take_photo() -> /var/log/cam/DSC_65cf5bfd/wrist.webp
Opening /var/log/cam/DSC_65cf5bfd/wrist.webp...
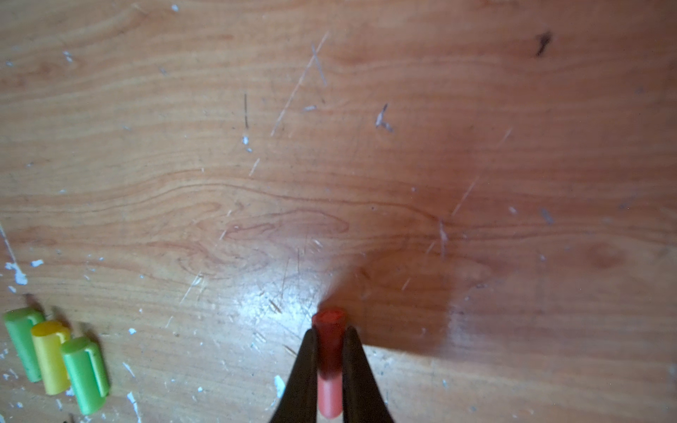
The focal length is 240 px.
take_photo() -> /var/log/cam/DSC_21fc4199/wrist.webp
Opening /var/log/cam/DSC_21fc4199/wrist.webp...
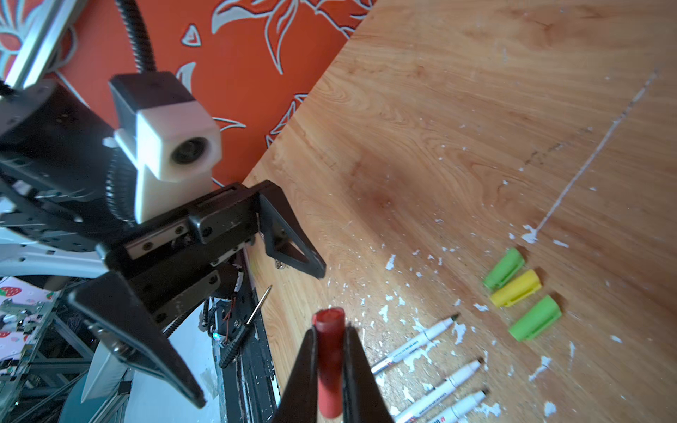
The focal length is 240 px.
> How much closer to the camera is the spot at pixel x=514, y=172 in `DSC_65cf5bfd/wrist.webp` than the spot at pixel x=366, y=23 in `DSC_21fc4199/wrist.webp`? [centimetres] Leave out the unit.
50.2
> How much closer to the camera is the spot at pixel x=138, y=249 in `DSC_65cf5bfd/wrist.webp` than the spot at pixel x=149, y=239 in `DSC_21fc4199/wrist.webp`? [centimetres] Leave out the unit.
4.1
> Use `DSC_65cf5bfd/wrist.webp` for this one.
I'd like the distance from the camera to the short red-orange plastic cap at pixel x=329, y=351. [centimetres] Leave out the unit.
9.1
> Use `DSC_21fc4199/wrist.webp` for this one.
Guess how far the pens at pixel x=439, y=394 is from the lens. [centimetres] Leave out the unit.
21.1
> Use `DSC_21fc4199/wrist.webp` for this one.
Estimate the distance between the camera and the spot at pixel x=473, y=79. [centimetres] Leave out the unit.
32.5
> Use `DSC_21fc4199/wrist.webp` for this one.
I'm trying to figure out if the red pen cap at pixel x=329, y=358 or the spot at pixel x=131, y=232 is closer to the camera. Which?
red pen cap at pixel x=329, y=358
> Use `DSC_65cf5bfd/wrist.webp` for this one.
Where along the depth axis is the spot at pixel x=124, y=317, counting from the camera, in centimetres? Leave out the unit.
12.9
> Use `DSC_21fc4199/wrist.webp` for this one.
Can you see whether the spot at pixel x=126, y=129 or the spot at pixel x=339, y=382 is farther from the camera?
spot at pixel x=126, y=129
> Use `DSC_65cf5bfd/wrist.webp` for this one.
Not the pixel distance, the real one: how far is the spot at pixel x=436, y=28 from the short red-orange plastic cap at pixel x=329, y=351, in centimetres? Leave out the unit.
10.9
